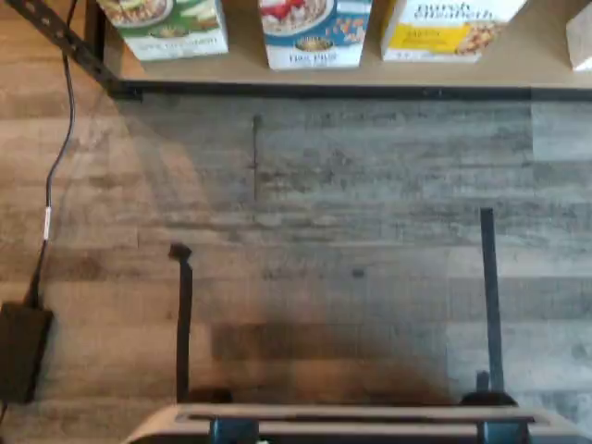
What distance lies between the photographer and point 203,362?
83.4 cm

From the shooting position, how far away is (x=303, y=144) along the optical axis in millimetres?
850

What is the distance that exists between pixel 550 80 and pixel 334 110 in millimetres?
306

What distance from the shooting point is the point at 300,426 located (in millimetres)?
520

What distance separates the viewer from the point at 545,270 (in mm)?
833

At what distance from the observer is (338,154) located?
2.784 feet

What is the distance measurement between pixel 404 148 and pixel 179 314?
42.3 centimetres

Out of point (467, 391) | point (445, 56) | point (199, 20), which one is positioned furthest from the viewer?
point (467, 391)

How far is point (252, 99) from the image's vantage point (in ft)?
2.809

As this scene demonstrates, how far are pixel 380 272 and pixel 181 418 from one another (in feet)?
1.285

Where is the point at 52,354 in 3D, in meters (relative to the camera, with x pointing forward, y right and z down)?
(0.840, -0.376, 0.183)

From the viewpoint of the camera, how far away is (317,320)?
834 millimetres

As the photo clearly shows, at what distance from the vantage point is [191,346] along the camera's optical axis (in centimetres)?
83.6

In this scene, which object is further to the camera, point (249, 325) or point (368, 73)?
point (249, 325)

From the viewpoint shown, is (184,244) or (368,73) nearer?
(368,73)

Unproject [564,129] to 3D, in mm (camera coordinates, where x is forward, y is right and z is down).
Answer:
(847, 393, -155)

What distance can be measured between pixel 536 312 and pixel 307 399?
1.188 feet

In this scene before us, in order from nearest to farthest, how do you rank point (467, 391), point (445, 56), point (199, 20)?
point (199, 20) → point (445, 56) → point (467, 391)

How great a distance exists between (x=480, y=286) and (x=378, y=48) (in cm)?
37.5

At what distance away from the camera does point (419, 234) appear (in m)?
0.839

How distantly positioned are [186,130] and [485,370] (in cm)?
57.3

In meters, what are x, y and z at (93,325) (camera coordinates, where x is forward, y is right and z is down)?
(0.841, -0.315, 0.139)

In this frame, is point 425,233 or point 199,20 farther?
point 425,233
